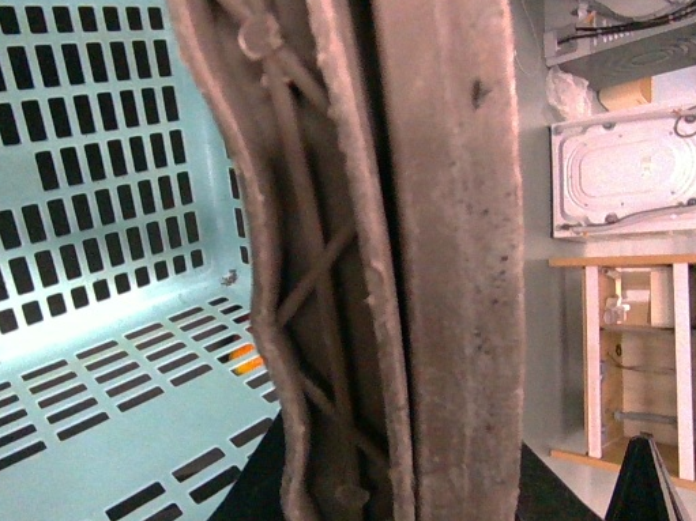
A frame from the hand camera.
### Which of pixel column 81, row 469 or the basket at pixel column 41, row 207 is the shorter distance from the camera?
The nearer one is pixel column 81, row 469.

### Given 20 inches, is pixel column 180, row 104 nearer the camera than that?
yes

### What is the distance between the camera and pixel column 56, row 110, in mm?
The camera is 287 millimeters from pixel column 56, row 110.

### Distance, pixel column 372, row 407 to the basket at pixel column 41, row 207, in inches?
Roughly 11.3 inches.

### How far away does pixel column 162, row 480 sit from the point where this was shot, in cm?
It's about 22.5 centimeters away.

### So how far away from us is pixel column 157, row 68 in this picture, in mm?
Somewhere near 321 millimeters.

